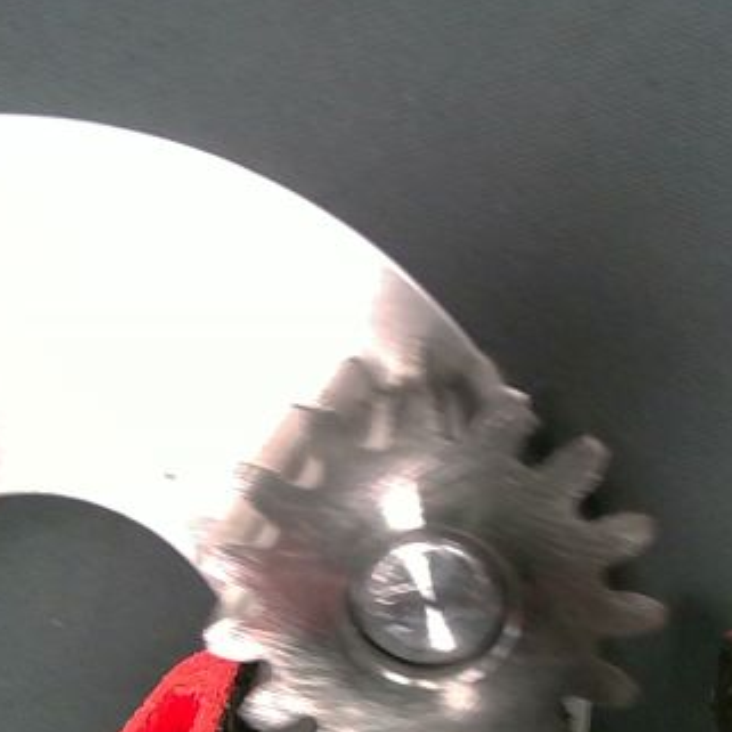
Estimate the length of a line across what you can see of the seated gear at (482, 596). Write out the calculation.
Real size ≈ 3.6 cm
Opposite edges: (268, 540), (630, 635)
Size in the image = √((630 - 268)² + (635 - 540)²) = 374 px
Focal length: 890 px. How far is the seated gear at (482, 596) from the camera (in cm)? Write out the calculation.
Distance from the camera = focal length × real size / size in the image = 890 × 3.6 / 374 = 8.6 cm
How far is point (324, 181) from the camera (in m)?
0.10
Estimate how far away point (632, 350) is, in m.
0.11
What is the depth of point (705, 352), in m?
0.11
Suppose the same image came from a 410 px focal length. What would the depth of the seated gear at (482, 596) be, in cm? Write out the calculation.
Distance from the camera = focal length × real size / size in the image = 410 × 3.6 / 374 = 3.9 cm
